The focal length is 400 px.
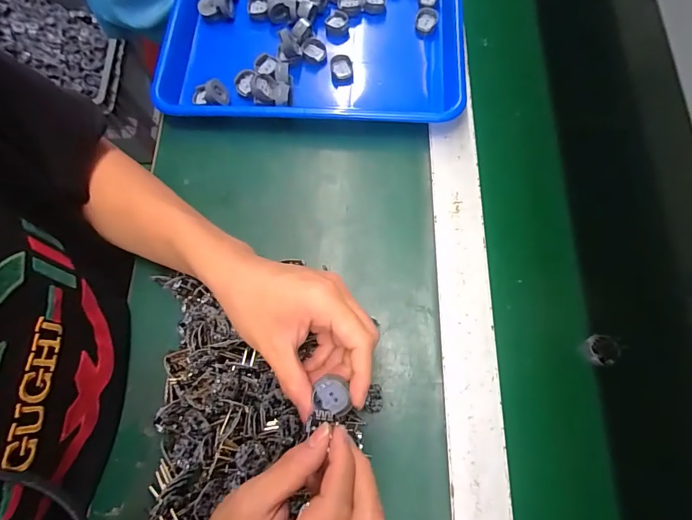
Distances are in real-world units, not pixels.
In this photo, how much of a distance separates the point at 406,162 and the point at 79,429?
0.370 m

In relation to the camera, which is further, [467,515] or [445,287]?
[445,287]

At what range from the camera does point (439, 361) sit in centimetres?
35.5

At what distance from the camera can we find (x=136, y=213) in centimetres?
31.6

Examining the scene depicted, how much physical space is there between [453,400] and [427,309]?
8.4cm

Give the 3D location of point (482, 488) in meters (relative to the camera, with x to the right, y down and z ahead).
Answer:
(0.113, 0.189, 0.319)

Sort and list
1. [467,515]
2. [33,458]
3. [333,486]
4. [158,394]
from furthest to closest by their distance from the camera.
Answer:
[158,394], [467,515], [33,458], [333,486]

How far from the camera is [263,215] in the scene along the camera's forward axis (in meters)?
0.409

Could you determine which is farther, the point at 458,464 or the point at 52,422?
the point at 458,464

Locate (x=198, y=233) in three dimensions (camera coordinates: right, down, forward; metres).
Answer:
(-0.110, -0.020, 0.308)

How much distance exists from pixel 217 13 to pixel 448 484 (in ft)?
1.830

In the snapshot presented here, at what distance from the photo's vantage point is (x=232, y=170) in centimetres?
43.8

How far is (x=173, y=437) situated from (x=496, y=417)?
276 millimetres

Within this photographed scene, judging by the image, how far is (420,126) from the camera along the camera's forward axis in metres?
0.431

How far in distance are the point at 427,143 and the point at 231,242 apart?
0.239 m

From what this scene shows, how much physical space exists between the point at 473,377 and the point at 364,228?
173mm

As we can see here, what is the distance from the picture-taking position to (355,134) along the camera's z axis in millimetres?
442

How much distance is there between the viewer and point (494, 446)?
0.329m

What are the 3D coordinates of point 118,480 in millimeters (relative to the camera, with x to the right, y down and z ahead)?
(-187, 183, 338)

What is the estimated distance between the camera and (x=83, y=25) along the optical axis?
121.4 cm

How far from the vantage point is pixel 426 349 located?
358mm

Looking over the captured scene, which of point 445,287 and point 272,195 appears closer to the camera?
point 445,287

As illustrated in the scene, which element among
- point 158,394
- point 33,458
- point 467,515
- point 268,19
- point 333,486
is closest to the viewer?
point 333,486
